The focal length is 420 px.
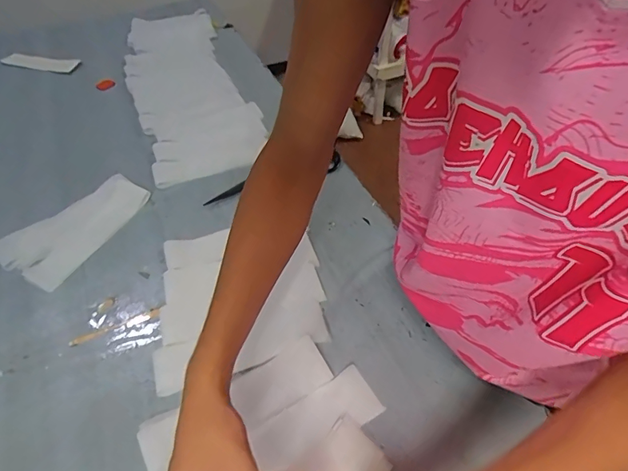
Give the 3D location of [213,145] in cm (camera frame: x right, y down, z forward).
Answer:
(-21.7, -19.4, 91.0)

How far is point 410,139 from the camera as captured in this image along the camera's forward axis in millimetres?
328

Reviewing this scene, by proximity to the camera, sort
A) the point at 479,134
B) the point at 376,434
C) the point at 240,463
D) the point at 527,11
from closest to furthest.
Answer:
the point at 527,11
the point at 479,134
the point at 240,463
the point at 376,434

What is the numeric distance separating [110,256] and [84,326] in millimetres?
128

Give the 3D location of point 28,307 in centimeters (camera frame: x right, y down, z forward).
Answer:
(-44.9, 11.3, 65.7)

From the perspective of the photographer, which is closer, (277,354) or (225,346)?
(225,346)

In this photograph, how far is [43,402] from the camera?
56.3cm

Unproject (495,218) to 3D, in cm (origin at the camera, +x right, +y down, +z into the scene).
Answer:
(12.2, -1.2, 28.8)

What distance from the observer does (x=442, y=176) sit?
0.961ft

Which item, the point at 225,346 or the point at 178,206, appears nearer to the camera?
the point at 225,346

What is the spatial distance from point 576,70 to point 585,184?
0.196ft

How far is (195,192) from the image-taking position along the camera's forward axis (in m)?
0.826

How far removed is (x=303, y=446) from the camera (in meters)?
0.506

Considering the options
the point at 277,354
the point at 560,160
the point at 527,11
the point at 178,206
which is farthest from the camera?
the point at 178,206

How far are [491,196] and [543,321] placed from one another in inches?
4.07

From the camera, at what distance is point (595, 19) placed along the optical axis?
186mm

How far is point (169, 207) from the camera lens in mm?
801

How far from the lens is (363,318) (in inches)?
24.64

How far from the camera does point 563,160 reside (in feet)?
0.741

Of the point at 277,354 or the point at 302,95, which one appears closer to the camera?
the point at 302,95

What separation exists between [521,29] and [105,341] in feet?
2.068

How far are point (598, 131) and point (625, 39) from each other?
4.1 centimetres

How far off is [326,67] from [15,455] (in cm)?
58.5
